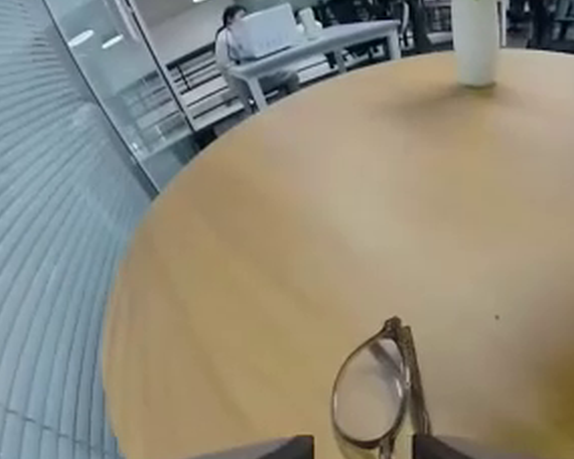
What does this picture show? It shows a pair of glasses near gripper fingers on a round wooden table with a white container at the far edge, and a person sitting at another table in the background.
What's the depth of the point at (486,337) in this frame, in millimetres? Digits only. 140
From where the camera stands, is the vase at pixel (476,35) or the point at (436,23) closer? vase at pixel (476,35)
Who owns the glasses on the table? The photo doesn't show who owns the glasses, so I can't tell.
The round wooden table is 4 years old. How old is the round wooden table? The round wooden table is 4 years old.
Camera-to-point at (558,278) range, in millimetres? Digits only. 144
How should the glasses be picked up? Grip them gently by the frame and avoid touching or squeezing the lenses.
